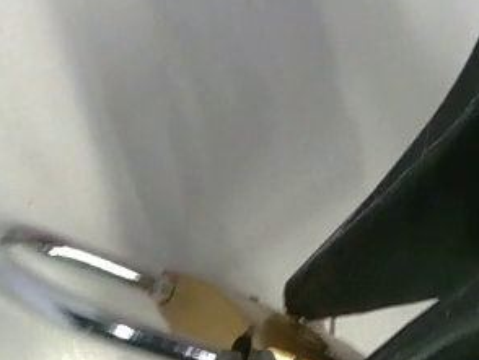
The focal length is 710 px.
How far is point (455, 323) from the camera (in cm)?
15.2
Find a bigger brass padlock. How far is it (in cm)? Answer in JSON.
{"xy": [207, 313], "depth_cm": 20.2}
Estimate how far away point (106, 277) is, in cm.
20.5
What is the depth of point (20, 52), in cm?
19.5
